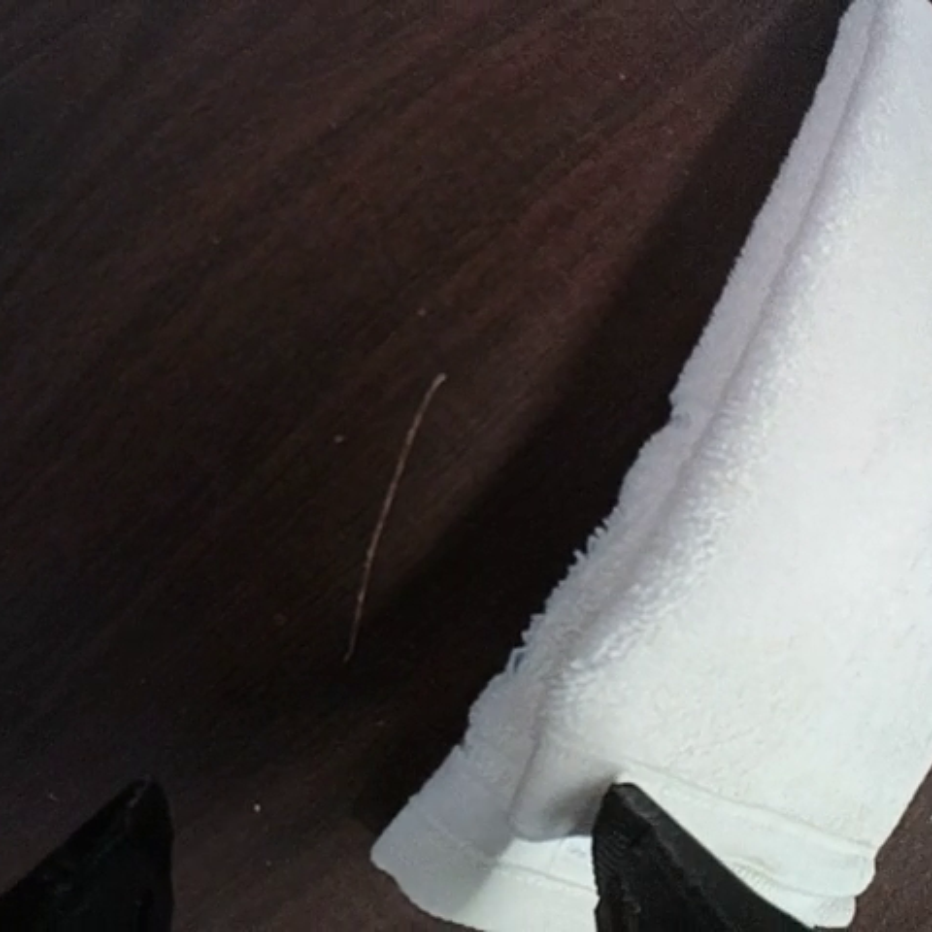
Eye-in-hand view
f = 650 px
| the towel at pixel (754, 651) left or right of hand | right |
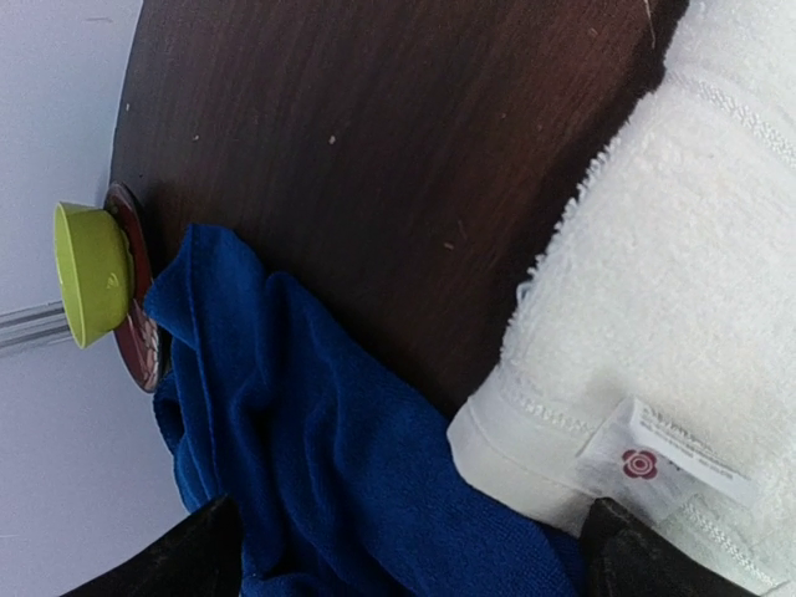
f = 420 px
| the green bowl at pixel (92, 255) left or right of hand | left |
